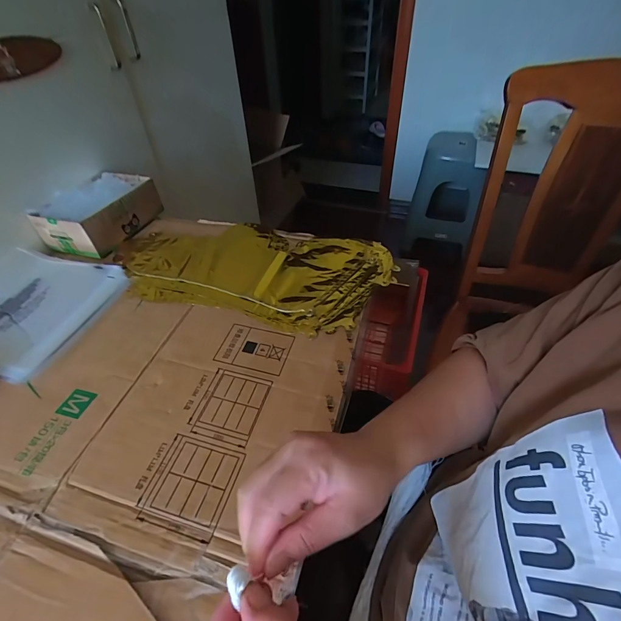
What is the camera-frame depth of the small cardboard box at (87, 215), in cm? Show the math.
Opposite edges: (46, 245), (153, 181)
Real size across the view ~ 23.2 cm
Size in pixels = sqrt((153 - 46)**2 + (245 - 181)**2) = 125 px
Focal length ~ 350 px
Depth = focal length * real size / size in pixels = 350 * 23.2 / 125 = 65.0 cm
